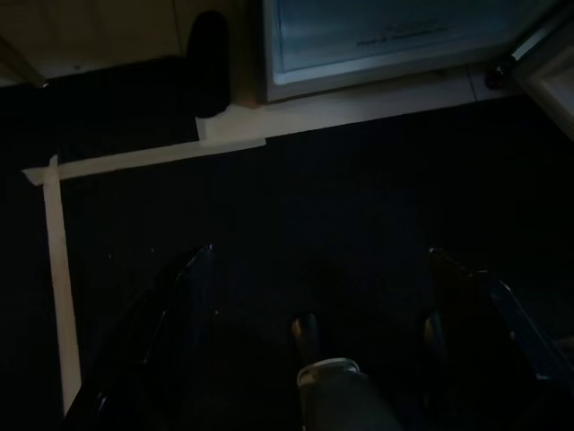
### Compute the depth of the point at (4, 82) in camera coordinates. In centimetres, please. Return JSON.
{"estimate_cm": 66.5}

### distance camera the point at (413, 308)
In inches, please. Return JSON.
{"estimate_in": 25.3}

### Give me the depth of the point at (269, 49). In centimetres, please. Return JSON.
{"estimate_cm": 51.8}

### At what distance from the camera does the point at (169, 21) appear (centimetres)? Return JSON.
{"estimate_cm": 69.8}

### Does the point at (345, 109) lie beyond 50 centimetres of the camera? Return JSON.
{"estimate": true}

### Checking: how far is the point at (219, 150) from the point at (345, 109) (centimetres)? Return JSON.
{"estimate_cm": 25.1}

